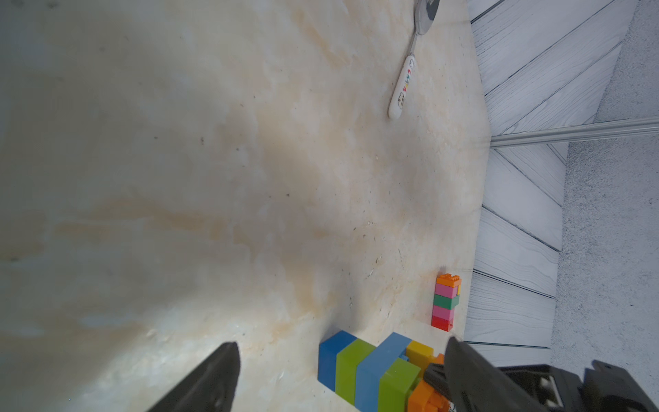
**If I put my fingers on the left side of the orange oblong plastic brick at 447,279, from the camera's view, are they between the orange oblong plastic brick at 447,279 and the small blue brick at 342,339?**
yes

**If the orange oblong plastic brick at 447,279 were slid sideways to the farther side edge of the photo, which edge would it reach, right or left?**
left

